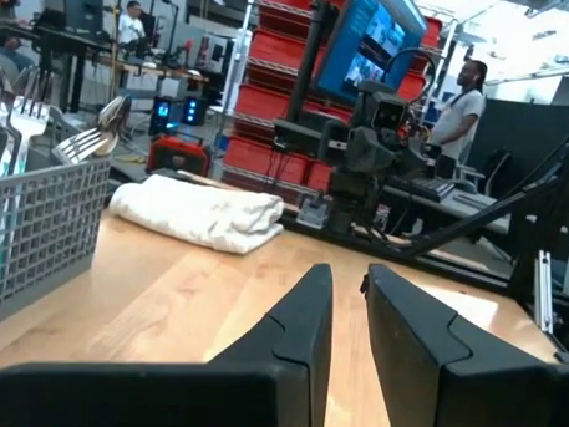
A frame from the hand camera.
Question: What's farther from the viewpoint: the point at <34, 341> or the point at <545, 352>? Reply in plain English.
Answer: For the point at <34, 341> versus the point at <545, 352>, the deeper object is the point at <545, 352>.

Question: The point at <308, 62> — depth? Reply in plain English.
Answer: The range from the camera to the point at <308, 62> is 52.4 inches.

Question: Tell me how far it is between the point at <308, 62> and the point at <404, 174>. Reply in plain English.
Answer: In the real scene, the point at <308, 62> and the point at <404, 174> are separated by 34.6 inches, point to point.

Question: Please estimate how far the point at <34, 341> lies from the point at <545, 352>. Reply in plain English.
Answer: The segment joining the point at <34, 341> and the point at <545, 352> has a length of 24.5 inches.

Question: What is the distance between the camera and the point at <404, 174>? Reply in plain English.
Answer: The camera sees the point at <404, 174> at a depth of 22.8 inches.

